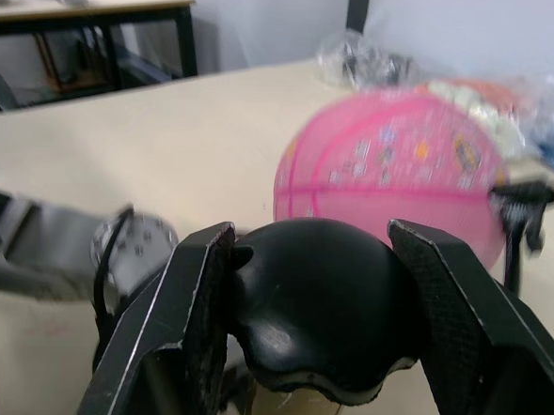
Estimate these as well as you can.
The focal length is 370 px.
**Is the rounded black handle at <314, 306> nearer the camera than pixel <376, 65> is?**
yes

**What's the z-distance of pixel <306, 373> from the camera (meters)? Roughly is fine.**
about 0.07 meters

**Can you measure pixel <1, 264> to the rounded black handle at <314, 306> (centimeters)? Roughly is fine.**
about 23 centimeters

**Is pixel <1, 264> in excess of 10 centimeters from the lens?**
yes

